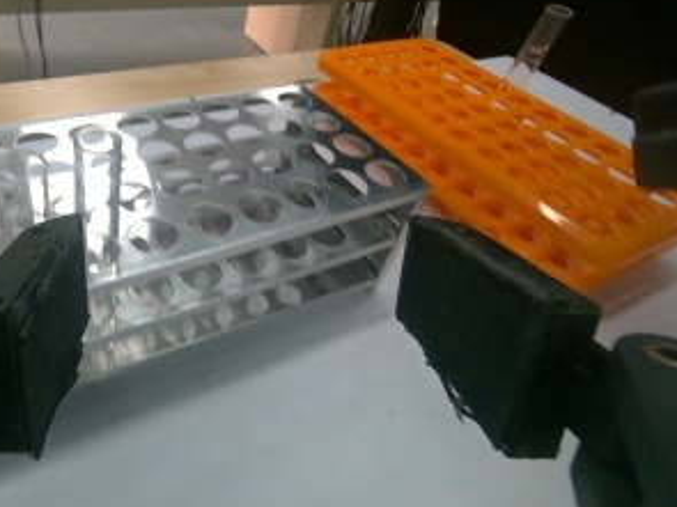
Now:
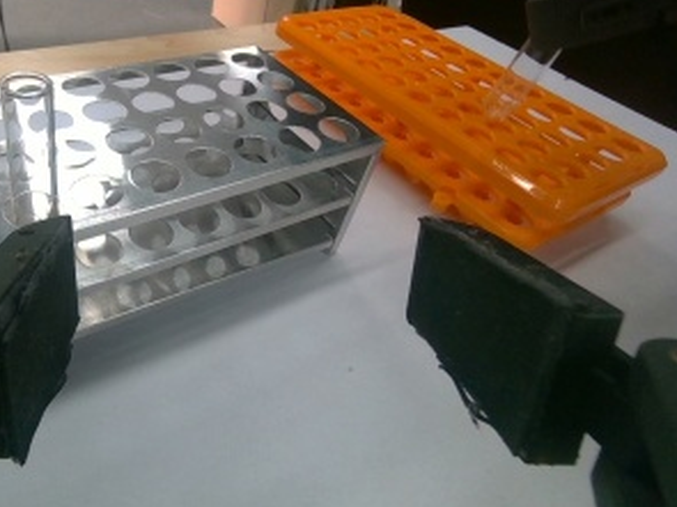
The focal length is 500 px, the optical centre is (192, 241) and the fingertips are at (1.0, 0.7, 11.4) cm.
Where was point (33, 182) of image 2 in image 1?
[92, 225]
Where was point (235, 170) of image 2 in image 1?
[285, 215]
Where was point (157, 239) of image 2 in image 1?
[205, 279]
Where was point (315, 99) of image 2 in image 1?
[361, 141]
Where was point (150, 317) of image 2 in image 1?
[192, 354]
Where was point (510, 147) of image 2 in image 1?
[557, 190]
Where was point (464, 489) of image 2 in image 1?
out of view
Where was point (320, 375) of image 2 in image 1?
[361, 416]
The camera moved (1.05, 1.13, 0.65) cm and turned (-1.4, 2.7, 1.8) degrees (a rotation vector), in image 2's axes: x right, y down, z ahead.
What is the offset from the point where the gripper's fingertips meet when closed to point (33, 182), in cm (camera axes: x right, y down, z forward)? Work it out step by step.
Match in image 1: (92, 225)
Lens distortion: small
Corrected for the turn = (92, 225) rotated by (1.4, -2.7, -1.8) degrees = (66, 216)
Shift in y = 216 - 182 = 34 px
Pixels from centre = 216 - 241 = -25 px
Depth = (focal length * move down - pixels from centre * move ahead) / shift = (500 * 1.13 - (-25) * 0.65) / 34 = (565 - (-16.25)) / 34 = 581.25 / 34 = 17.1 cm
Right of the camera = (x - centre x) * depth / focal length = (33 - 192) * 17.1 / 500 = -5.4 cm
Down from the camera = (y - centre y) * depth / focal length = (182 - 241) * 17.1 / 500 = -2.0 cm
From the fingertips = (right, down, depth) - fingertips = (-5.4, -2.0, 17.1) - (1.0, 0.7, 11.4) = (-6.4, -2.7, 5.7) cm
Is that point where the fingertips would close? no
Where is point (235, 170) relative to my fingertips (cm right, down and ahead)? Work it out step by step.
Match in image 1: (285, 215)
Lens distortion: small
Corrected for the turn = (285, 215) rotated by (1.4, -2.7, -1.8) degrees = (260, 200)
Shift in y = 200 - 170 = 30 px
Pixels from centre = 200 - 241 = -41 px
Depth = (focal length * move down - pixels from centre * move ahead) / shift = (500 * 1.13 - (-41) * 0.65) / 30 = (565 - (-26.65)) / 30 = 591.65 / 30 = 19.7 cm
Right of the camera = (x - centre x) * depth / focal length = (235 - 192) * 19.7 / 500 = 1.7 cm
Down from the camera = (y - centre y) * depth / focal length = (170 - 241) * 19.7 / 500 = -2.8 cm
From the fingertips = (right, down, depth) - fingertips = (1.7, -2.8, 19.7) - (1.0, 0.7, 11.4) = (0.7, -3.5, 8.3) cm
Is that point where the fingertips would close? no
